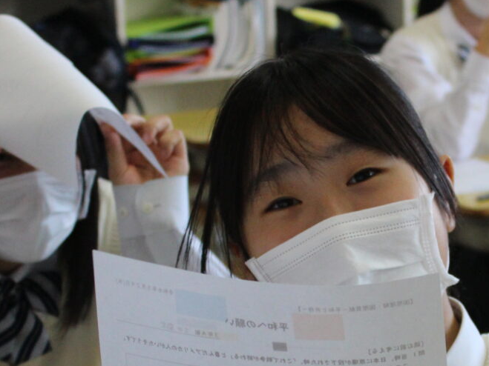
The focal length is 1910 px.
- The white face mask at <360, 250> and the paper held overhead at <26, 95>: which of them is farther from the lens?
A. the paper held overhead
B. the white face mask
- A
